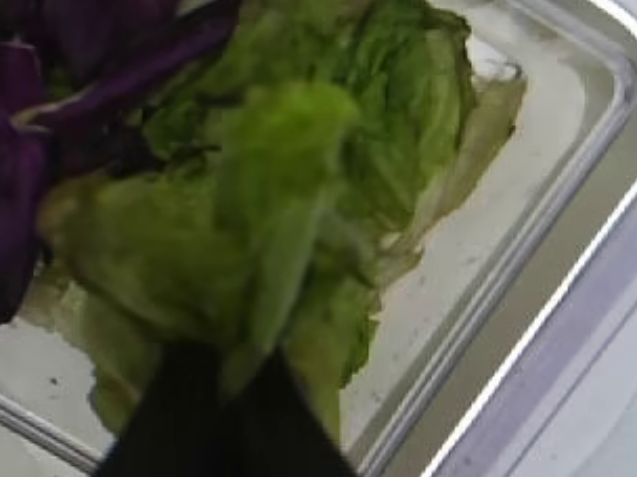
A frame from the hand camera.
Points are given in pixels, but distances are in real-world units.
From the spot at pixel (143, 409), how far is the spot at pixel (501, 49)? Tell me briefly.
That's roughly 17.2 centimeters.
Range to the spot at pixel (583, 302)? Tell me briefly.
I'd estimate 27.7 centimeters.
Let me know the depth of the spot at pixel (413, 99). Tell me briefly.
Depth: 23.7 centimeters.
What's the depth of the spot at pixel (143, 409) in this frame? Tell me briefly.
Around 10.0 centimeters.
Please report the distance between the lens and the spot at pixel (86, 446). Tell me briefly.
It's about 27.3 centimeters away.
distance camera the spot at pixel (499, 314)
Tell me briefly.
About 27.1 centimeters from the camera.
